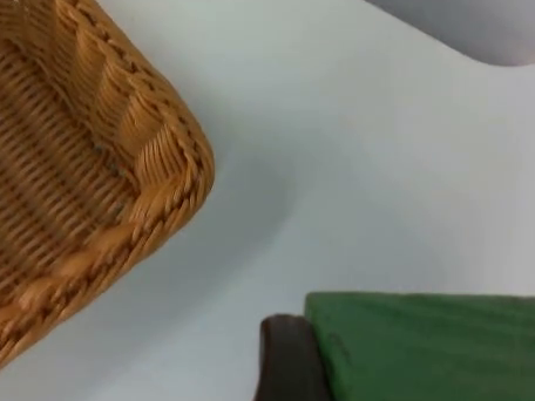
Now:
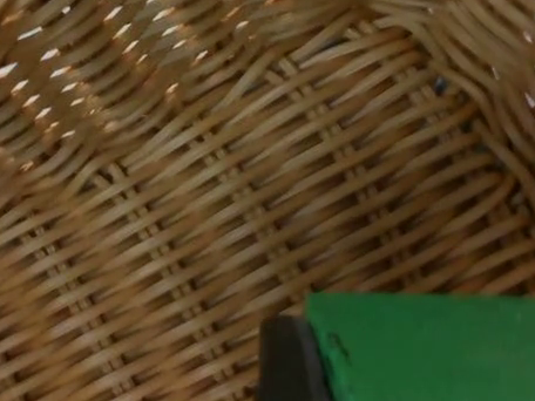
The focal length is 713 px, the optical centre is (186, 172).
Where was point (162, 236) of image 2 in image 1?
out of view
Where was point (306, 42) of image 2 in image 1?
out of view
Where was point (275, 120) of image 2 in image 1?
out of view
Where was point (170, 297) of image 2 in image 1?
out of view
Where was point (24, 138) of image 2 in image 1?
out of view
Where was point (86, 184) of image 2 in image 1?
out of view
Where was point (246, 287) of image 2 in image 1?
out of view
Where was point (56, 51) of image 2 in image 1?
out of view
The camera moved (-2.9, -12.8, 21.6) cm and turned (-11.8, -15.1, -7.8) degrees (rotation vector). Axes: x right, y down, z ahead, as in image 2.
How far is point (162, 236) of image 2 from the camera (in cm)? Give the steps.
Match in image 1: out of view, so can't triangulate
Depth ≈ 17.2 cm
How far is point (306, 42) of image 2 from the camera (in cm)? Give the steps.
Match in image 1: out of view, so can't triangulate
Depth ≈ 17.1 cm
